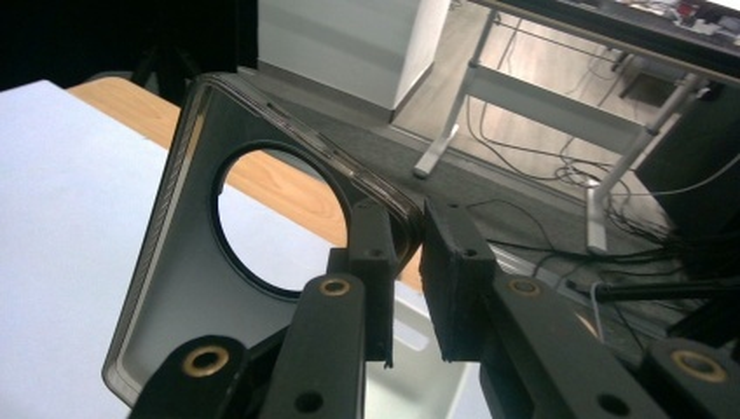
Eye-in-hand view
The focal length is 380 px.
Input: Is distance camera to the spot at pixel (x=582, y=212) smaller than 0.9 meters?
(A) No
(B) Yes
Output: A
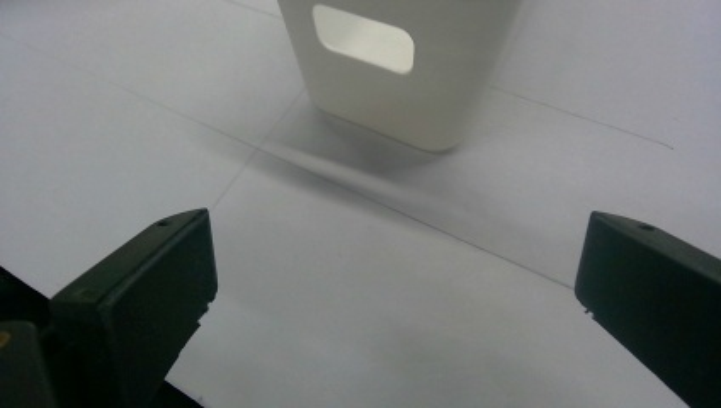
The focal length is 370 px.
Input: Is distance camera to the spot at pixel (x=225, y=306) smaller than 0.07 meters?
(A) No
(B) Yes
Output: A
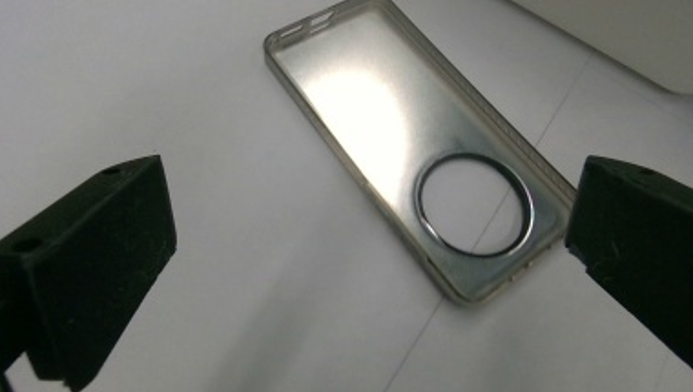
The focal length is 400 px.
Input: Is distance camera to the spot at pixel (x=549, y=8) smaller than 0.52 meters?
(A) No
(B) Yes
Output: B
